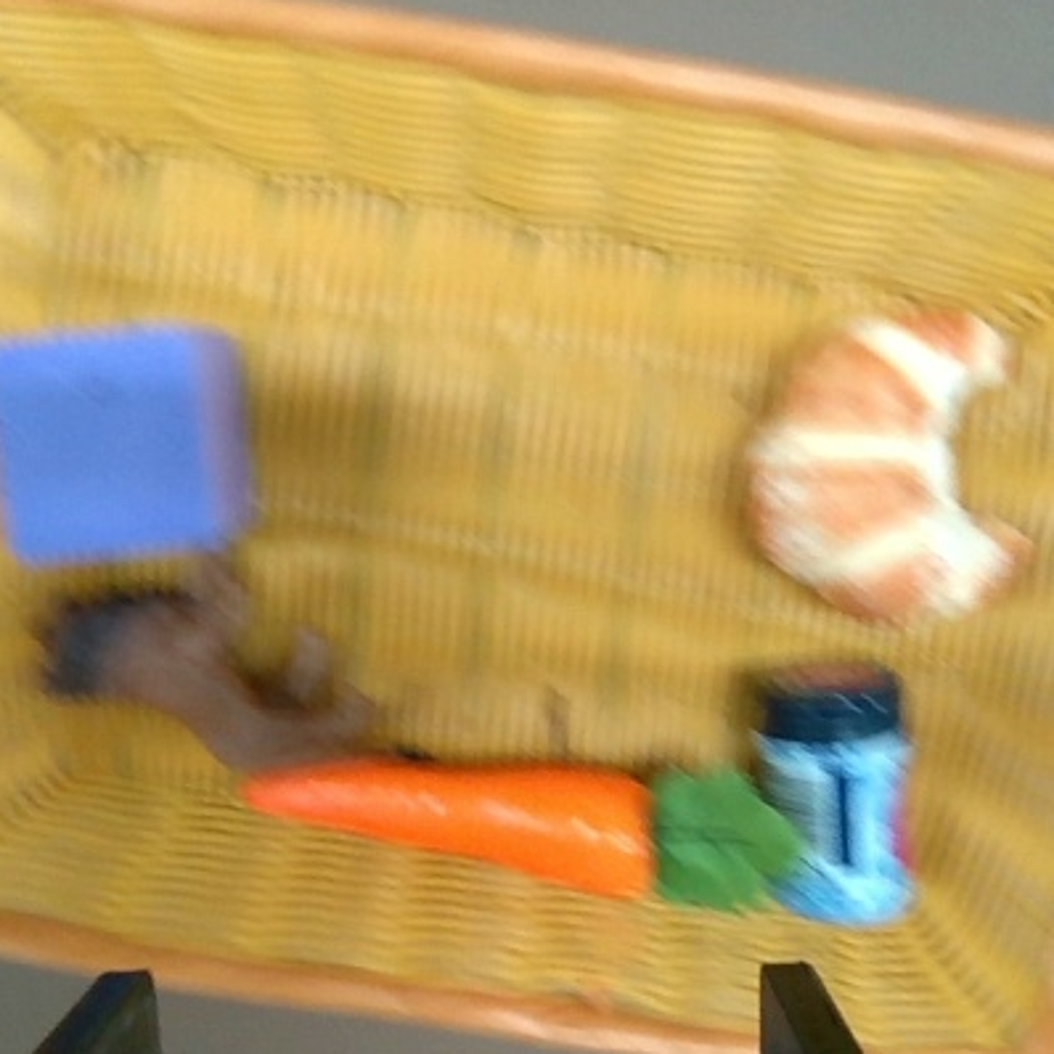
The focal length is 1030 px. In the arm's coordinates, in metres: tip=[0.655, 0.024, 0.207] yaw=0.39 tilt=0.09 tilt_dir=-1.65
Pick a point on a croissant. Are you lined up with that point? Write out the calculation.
Croissant: at (856, 512)
Spot straight below the gripper: (518, 661)
Error right in the image ≈ 0.104 m
Error up in the image ≈ 0.058 m
Image right, in the arm's axes = (cos(yaw), sin(yaw)) = (cos(0.39), sin(0.39)) = (0.925, 0.380)
Image up, in the arm's axes = (-sin(yaw), cos(yaw)) = (-0.380, 0.925)
Move = error right × image right + error up × image up = 0.104 × (0.925, 0.380) + 0.058 × (-0.380, 0.925) = (0.074, 0.093) m
New position = tip + move = (0.655, 0.024) + (0.074, 0.093) = (0.729, 0.117) m
Distance to move = √(0.074² + 0.093²) = 0.119 m
Lined up (within 0.02 m)? 0.119 ≥ 0.02, so no
